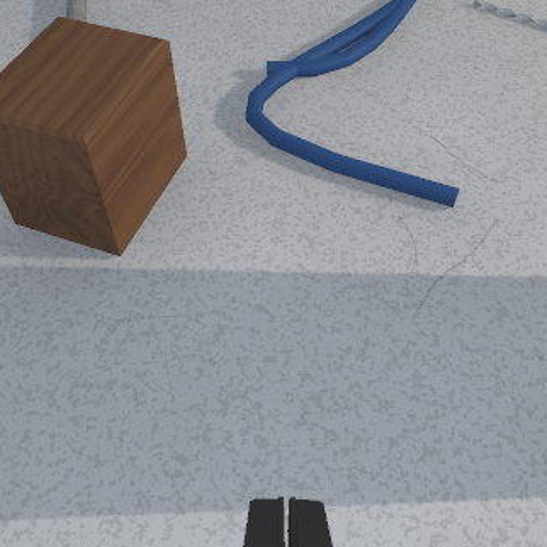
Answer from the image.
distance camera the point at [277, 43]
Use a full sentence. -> The point at [277, 43] lies at roughly 266 mm from the camera.
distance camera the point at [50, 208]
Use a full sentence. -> The point at [50, 208] lies at roughly 193 mm from the camera.
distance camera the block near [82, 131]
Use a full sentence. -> The block near [82, 131] lies at roughly 164 mm from the camera.
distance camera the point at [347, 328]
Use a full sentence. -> The point at [347, 328] lies at roughly 186 mm from the camera.
